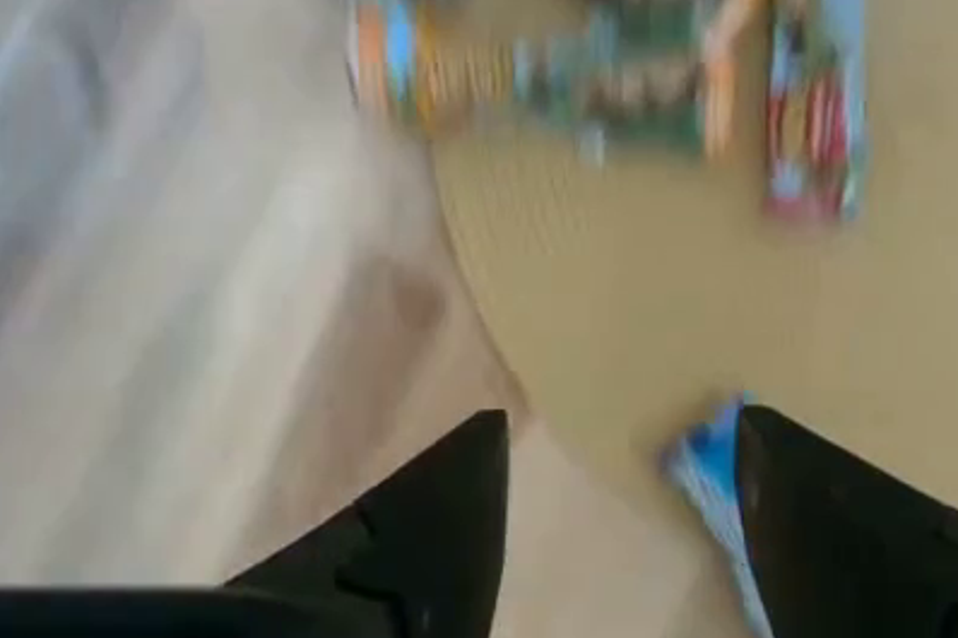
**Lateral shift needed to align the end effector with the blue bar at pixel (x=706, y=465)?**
Right: 1.7 in

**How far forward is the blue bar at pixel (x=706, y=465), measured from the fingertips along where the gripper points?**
5.8 in

